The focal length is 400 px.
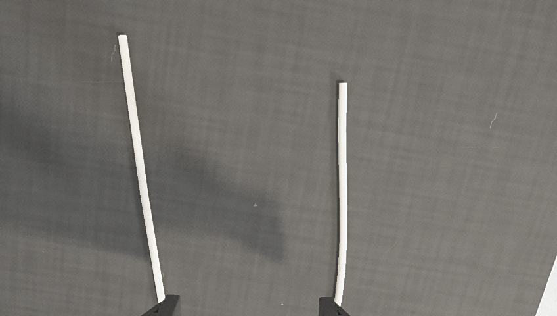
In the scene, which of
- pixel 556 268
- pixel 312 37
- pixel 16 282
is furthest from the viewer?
pixel 556 268

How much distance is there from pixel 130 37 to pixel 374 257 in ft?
0.53

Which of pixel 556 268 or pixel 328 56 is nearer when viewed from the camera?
pixel 328 56

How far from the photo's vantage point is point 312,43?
183 millimetres

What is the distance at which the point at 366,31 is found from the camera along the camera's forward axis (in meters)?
0.18

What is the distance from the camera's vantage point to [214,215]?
201 millimetres

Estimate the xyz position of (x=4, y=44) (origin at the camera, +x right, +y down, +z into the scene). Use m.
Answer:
(-0.126, -0.052, 0.183)

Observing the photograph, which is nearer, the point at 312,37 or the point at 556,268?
the point at 312,37

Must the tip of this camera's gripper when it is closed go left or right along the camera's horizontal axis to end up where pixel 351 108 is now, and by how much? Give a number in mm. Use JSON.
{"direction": "right", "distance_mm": 47}

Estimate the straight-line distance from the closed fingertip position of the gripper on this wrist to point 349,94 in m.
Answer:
0.11

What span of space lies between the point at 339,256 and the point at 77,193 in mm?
136

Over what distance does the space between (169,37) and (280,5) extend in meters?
0.05

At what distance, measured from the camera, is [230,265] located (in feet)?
0.68

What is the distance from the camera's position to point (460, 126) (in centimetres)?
19.1

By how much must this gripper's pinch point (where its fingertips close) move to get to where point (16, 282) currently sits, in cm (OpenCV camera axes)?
(-12.6, -0.1, 3.8)

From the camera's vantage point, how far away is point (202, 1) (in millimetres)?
179

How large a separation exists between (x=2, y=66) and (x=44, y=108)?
0.085 feet

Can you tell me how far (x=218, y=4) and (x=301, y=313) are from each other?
0.16 meters

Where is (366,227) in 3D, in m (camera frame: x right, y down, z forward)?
(0.045, 0.035, 0.203)

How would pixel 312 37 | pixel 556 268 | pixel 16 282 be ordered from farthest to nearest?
pixel 556 268, pixel 16 282, pixel 312 37

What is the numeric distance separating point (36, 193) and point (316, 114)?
0.14 metres

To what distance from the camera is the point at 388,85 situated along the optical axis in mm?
187

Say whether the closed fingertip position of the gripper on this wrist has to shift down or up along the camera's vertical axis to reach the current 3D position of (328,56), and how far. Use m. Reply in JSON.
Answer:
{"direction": "up", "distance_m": 0.113}

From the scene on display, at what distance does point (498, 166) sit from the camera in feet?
0.64

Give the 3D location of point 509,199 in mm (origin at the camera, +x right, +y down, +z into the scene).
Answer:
(116, 21, 199)

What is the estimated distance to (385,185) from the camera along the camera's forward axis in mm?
198
